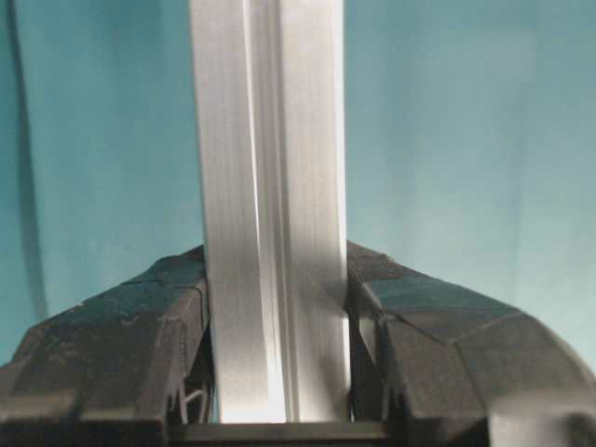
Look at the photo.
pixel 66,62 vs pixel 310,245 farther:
pixel 66,62
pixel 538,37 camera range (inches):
15.8
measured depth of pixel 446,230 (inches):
17.0
